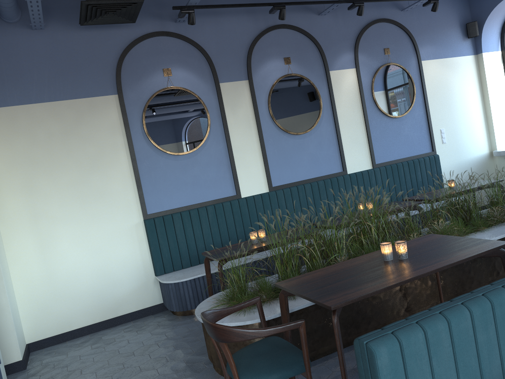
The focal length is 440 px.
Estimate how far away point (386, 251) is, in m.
3.000
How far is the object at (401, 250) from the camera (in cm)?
300.7
